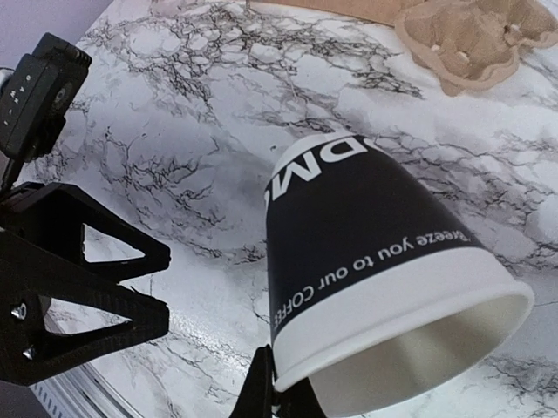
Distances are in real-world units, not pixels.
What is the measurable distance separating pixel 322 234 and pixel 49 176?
1.297 ft

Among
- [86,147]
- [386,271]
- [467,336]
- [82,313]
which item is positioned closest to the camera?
[386,271]

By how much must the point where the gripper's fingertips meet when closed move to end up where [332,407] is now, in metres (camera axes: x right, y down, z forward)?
(0.023, 0.030, 0.008)

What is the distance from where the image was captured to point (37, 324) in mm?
92

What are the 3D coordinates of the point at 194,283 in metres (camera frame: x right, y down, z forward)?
(-0.064, 0.064, 0.239)

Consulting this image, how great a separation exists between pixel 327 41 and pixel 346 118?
0.323ft

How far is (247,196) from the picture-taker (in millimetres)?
248

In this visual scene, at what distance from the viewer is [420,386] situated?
0.109 meters

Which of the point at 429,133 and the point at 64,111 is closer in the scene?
the point at 64,111

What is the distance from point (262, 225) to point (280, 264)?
0.144m

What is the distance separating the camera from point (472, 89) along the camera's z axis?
185mm

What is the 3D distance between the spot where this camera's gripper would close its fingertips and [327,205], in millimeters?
55

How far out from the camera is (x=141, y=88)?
0.317 metres

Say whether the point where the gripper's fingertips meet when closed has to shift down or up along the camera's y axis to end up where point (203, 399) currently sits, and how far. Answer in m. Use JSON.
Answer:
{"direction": "down", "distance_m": 0.109}

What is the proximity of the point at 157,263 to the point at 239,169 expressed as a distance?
0.114 metres

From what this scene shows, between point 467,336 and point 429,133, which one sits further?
point 429,133

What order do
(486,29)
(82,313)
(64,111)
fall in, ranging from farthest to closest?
(82,313)
(486,29)
(64,111)

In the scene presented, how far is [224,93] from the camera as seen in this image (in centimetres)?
28.4

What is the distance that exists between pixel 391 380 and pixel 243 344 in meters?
0.131

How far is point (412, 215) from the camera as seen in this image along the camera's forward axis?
0.078 meters

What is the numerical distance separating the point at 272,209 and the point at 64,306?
292 mm

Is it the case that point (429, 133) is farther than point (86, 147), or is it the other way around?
point (86, 147)

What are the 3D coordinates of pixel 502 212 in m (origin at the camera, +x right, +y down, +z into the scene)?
(0.187, 0.004, 0.195)

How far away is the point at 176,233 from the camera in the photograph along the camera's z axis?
10.04 inches

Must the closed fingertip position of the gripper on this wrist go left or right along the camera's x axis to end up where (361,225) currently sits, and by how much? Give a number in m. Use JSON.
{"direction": "right", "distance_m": 0.024}

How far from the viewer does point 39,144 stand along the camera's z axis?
108 millimetres

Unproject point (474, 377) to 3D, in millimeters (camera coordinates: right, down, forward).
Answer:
(155, 131, 168)
